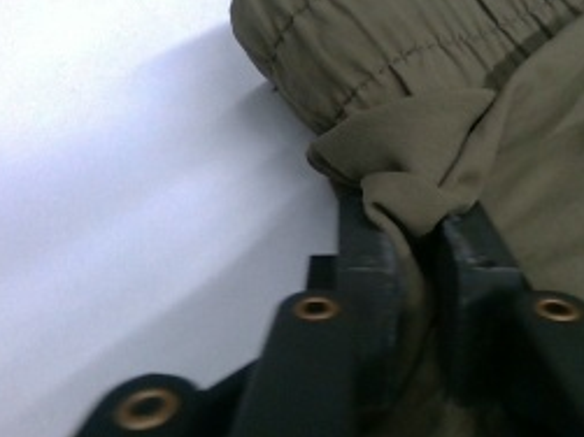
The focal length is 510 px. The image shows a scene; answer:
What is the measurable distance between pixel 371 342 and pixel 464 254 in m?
0.020

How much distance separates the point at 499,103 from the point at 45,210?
0.097m

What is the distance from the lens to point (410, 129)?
89mm

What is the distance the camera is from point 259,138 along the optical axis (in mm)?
124

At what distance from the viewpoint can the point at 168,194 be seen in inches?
4.62

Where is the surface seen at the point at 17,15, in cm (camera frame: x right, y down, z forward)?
(-6.9, -5.2, 13.6)

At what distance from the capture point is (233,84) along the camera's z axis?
0.428 feet

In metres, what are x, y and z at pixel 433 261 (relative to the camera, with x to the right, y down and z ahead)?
(0.025, 0.008, 0.087)

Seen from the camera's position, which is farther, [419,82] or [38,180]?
[38,180]

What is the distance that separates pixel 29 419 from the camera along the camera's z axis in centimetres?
9.8

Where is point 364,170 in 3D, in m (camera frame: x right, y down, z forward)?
(0.014, -0.009, 0.093)

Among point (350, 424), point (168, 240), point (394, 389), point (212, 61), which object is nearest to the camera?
point (350, 424)

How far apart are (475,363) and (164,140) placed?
85 millimetres

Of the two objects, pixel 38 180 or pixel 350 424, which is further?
pixel 38 180

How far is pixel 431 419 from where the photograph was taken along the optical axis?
81mm

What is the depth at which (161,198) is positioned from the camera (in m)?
0.117

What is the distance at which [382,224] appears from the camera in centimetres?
8.7

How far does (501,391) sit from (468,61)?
2.59 inches

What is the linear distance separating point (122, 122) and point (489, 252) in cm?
9.0

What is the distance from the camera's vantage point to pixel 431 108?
89 mm

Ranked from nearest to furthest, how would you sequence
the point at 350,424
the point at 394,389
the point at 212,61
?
1. the point at 350,424
2. the point at 394,389
3. the point at 212,61

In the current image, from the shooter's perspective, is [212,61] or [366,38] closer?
[366,38]

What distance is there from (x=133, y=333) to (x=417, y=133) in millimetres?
67
